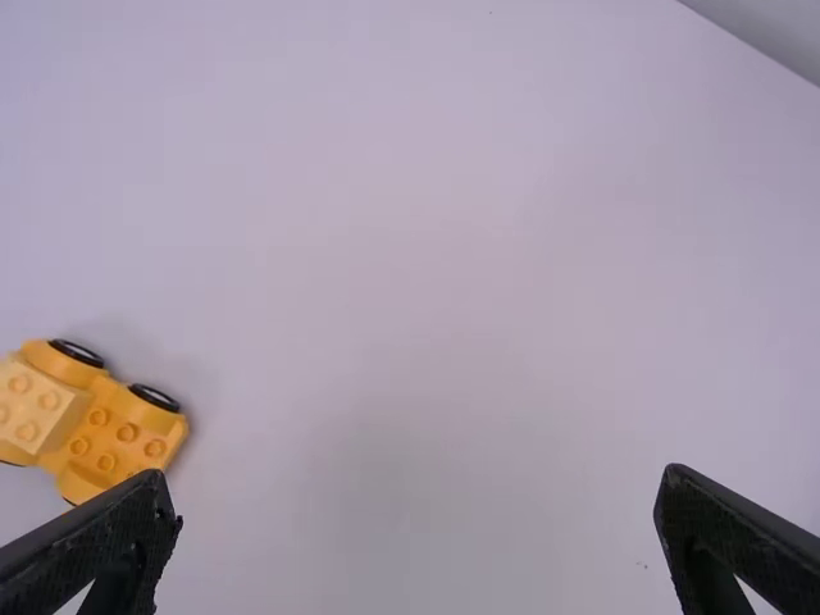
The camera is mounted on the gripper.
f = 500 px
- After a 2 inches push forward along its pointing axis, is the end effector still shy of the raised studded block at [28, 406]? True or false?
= true
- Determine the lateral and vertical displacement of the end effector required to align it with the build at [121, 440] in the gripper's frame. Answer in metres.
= left by 0.144, down by 0.090
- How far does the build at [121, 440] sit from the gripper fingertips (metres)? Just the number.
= 0.209
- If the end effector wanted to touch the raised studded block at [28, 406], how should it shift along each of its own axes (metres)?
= left by 0.178, down by 0.066, forward by 0.117
